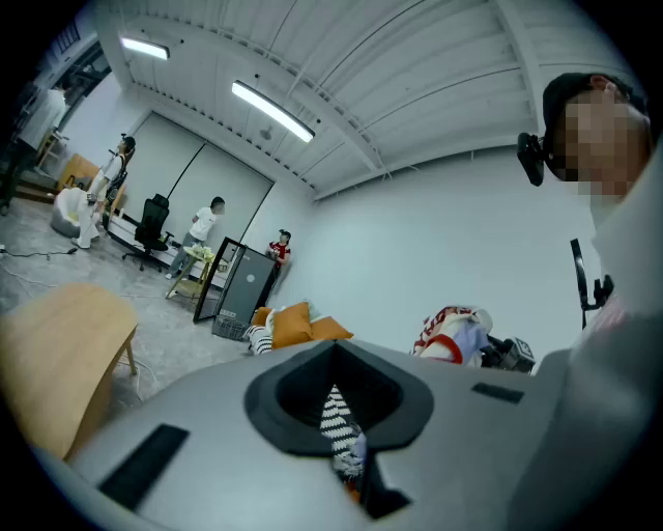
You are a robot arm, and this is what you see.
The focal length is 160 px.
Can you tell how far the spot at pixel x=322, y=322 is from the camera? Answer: Approximately 1.32 metres.
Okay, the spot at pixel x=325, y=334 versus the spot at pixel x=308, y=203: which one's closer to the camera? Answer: The spot at pixel x=325, y=334.
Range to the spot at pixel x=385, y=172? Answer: Approximately 1.68 metres.
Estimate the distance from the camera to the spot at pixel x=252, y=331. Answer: Approximately 1.22 metres.
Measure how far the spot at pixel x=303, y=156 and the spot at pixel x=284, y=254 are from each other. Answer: Approximately 1.69 metres.
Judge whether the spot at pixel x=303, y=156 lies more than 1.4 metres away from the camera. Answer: Yes.
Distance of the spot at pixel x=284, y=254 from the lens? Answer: Approximately 2.70 metres.
